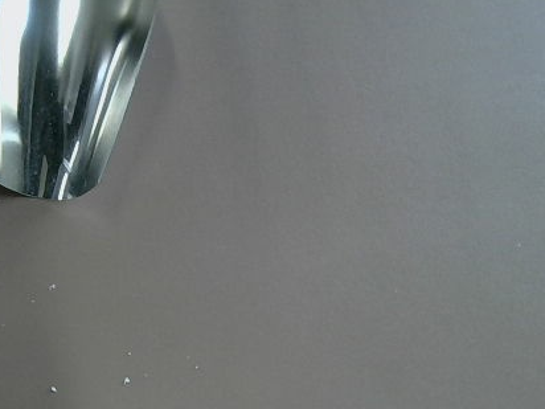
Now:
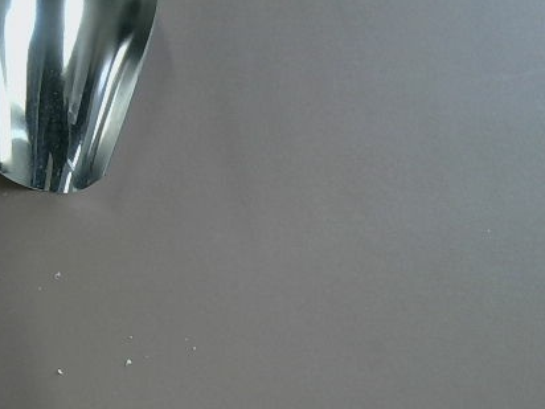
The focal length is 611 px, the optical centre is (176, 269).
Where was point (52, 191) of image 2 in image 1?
[46, 198]
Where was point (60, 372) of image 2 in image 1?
[53, 390]
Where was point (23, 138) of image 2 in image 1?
[16, 141]
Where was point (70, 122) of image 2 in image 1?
[66, 125]
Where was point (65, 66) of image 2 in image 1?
[60, 65]
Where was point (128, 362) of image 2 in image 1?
[126, 380]
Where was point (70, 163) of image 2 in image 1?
[65, 168]
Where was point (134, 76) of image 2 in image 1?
[133, 74]
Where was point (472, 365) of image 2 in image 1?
[499, 391]
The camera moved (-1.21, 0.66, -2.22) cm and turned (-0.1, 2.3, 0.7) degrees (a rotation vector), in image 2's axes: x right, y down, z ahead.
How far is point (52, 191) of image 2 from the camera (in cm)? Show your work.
In image 1: (46, 198)
Lens distortion: small
With the camera's turn undone = (46, 198) rotated by (0.1, -2.3, -0.7) degrees = (19, 198)
Disparity in x = 19 - 52 = -33 px
Pixels from centre = 19 - 176 = -157 px
Depth = (focal length * move right - pixels from centre * move ahead) / disparity = (611 * (-1.21) - (-157) * (-2.22)) / (-33) = (-739.31 - 348.54) / (-33) = -1087.85 / (-33) = 33.0 cm
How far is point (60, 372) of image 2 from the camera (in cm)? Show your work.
In image 1: (53, 390)
Lens distortion: small
With the camera's turn undone = (53, 390) rotated by (0.1, -2.3, -0.7) degrees = (29, 392)
Disparity in x = 29 - 60 = -31 px
Pixels from centre = 29 - 176 = -147 px
Depth = (focal length * move right - pixels from centre * move ahead) / disparity = (611 * (-1.21) - (-147) * (-2.22)) / (-31) = (-739.31 - 326.34) / (-31) = -1065.65 / (-31) = 34.4 cm
